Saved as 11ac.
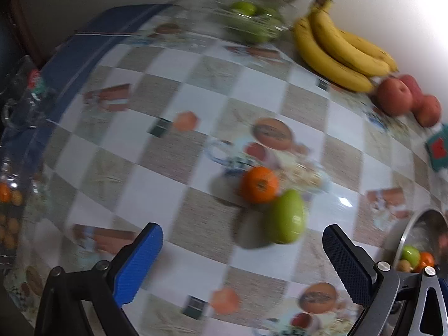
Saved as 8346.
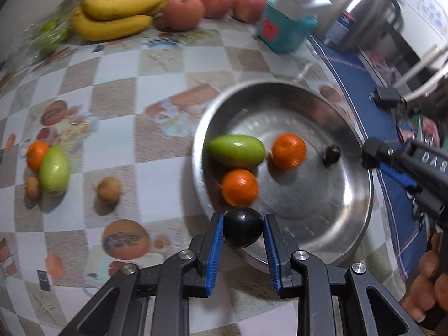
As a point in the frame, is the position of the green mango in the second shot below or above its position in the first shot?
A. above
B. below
A
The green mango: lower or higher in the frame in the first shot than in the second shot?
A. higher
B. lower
B
